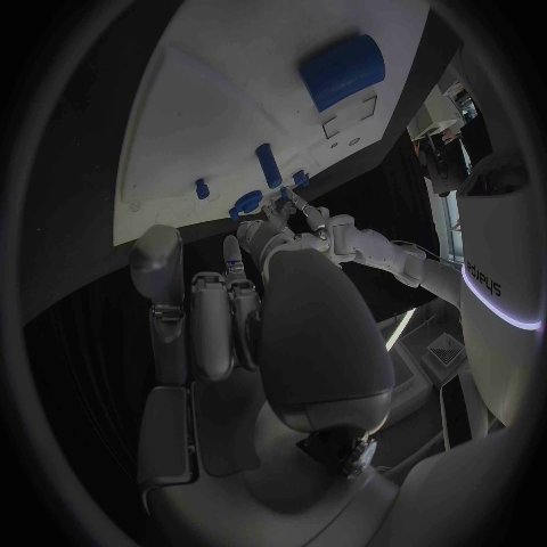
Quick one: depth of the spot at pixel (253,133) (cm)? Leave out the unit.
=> 11.5
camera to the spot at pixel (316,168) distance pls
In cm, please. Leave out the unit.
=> 29.5
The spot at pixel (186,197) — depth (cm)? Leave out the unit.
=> 17.7
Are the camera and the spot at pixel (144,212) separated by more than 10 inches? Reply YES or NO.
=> NO.
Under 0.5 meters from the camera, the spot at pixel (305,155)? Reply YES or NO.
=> YES.
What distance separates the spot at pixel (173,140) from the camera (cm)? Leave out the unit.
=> 7.8
